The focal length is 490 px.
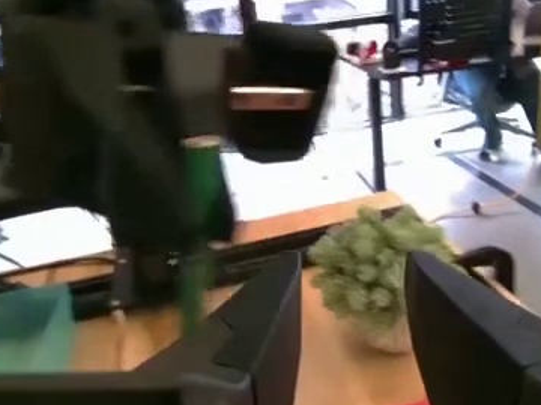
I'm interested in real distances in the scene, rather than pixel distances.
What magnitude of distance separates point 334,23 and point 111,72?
12.238ft

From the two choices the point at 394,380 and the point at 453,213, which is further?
the point at 453,213

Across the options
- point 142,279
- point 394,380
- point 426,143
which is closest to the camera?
point 394,380

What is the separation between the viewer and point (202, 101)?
0.166 m

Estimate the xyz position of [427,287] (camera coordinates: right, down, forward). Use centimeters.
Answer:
(2.9, 1.6, 8.8)

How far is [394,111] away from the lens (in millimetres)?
3750

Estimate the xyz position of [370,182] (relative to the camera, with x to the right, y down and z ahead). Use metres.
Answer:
(0.617, -0.126, 2.953)

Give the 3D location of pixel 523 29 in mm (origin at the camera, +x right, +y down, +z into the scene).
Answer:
(1288, -884, 2342)

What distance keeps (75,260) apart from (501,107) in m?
2.849

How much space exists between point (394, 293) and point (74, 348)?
384 mm

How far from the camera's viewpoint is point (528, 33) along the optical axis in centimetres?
239.6

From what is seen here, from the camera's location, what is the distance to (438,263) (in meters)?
0.097

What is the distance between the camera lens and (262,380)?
63 mm

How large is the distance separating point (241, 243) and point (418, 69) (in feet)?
6.168

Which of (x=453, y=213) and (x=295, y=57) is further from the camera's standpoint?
(x=453, y=213)

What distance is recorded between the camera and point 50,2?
0.158 metres

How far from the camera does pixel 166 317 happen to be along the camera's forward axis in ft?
2.045

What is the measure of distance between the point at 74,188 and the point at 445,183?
2933mm

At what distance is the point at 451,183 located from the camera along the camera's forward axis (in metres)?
2.857

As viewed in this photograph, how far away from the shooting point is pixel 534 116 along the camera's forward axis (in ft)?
9.403

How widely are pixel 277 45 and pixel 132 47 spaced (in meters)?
0.048

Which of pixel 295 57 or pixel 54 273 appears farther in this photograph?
pixel 54 273

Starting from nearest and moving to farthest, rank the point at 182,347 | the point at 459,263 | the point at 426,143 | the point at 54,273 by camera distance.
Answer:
the point at 182,347
the point at 459,263
the point at 54,273
the point at 426,143
